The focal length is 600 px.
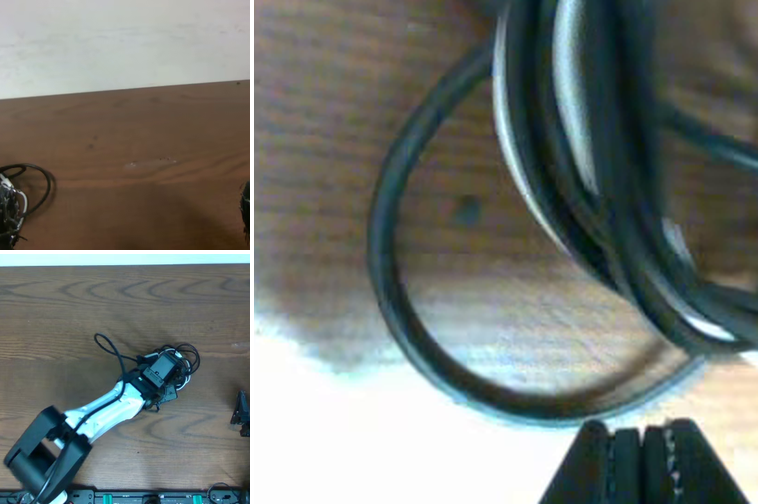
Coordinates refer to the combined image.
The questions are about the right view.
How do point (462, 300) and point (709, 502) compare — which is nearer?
point (709, 502)

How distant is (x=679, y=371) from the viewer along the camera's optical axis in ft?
0.437

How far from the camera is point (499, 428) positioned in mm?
129

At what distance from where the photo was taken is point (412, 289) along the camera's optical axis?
0.120 m

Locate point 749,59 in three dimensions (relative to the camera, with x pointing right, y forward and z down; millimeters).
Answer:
(52, 120, -41)

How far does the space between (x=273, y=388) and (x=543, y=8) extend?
0.084m

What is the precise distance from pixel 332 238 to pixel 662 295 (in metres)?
0.060

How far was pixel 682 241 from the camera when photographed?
12.6 cm

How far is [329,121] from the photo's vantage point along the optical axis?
0.112 metres

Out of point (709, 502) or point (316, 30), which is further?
point (316, 30)

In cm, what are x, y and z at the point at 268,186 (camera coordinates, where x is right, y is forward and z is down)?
(-4.0, 11.3, -1.1)

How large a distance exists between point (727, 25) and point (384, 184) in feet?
0.249

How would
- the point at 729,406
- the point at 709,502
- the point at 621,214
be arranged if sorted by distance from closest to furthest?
the point at 709,502 → the point at 621,214 → the point at 729,406

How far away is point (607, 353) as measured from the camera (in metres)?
0.129

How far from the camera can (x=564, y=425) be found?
13.0cm

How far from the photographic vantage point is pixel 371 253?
11.6 cm
